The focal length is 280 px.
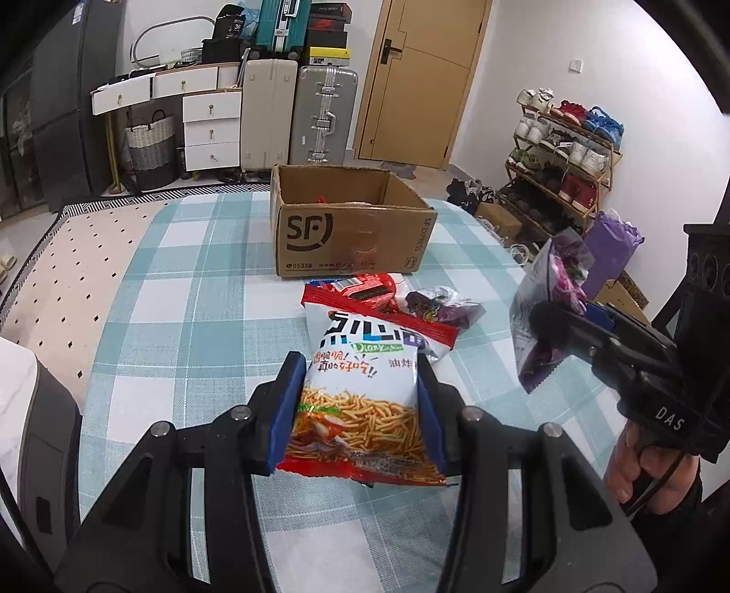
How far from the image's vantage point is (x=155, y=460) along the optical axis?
0.169 feet

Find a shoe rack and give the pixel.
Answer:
(565, 151)

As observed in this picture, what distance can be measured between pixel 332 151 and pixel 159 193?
56.02 inches

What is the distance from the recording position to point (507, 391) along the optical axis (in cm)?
35.2

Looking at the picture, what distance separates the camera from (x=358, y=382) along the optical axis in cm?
12.3

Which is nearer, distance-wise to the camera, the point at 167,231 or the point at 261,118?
the point at 167,231

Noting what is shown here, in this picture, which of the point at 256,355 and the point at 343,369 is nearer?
the point at 343,369

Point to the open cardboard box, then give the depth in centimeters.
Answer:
(347, 228), 40.2 centimeters

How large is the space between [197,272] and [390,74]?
9.741ft

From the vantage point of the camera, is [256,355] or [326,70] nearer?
[256,355]

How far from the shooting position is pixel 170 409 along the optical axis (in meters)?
0.245

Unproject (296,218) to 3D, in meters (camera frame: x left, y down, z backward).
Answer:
(0.085, -0.093, -0.367)

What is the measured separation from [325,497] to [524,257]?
5.643 ft

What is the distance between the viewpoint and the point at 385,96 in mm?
2488

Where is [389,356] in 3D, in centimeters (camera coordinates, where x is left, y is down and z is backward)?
(-1.5, 3.4, -13.4)

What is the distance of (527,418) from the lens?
31.3 centimetres

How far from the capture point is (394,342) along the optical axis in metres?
0.142

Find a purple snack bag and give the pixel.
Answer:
[547, 292]

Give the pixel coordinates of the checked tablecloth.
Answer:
[182, 292]

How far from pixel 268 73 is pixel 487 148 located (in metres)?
2.452

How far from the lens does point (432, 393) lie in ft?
0.318
